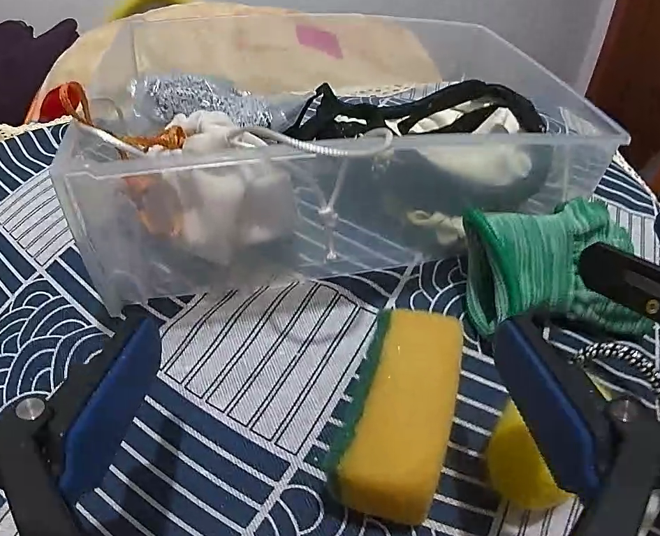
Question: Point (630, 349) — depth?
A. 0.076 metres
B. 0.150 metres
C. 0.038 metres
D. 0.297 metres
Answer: B.

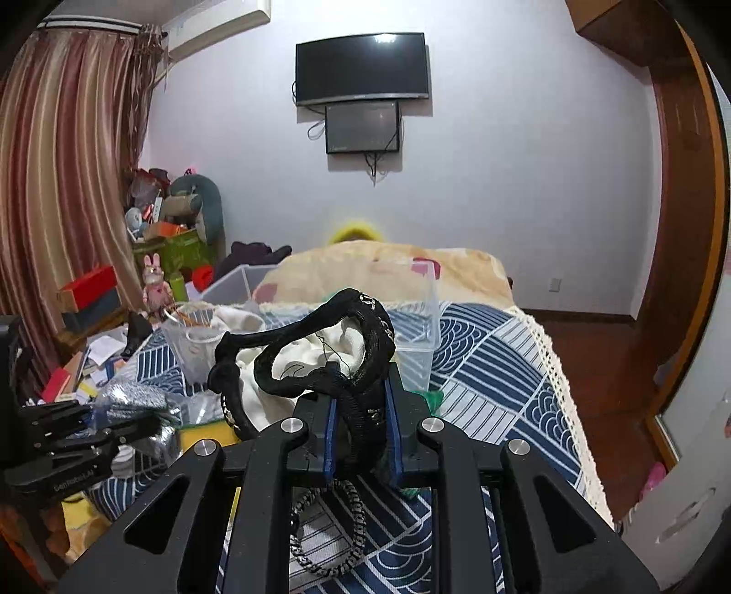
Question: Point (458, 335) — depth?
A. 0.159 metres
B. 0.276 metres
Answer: B.

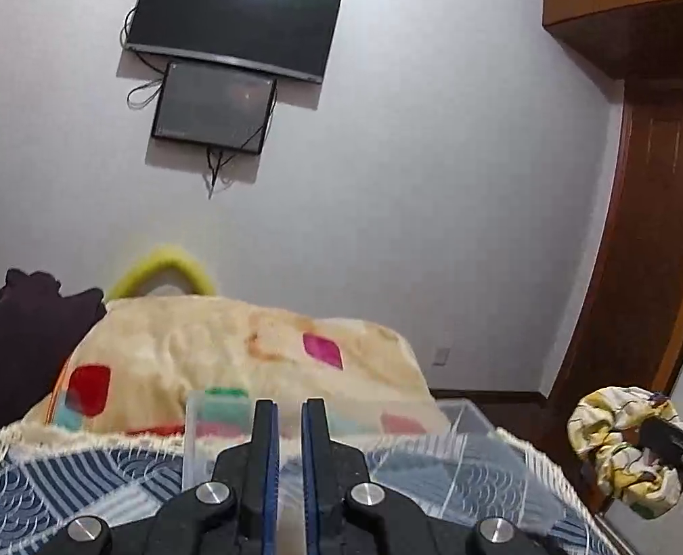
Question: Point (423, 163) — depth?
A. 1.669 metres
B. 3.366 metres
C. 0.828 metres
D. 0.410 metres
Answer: A.

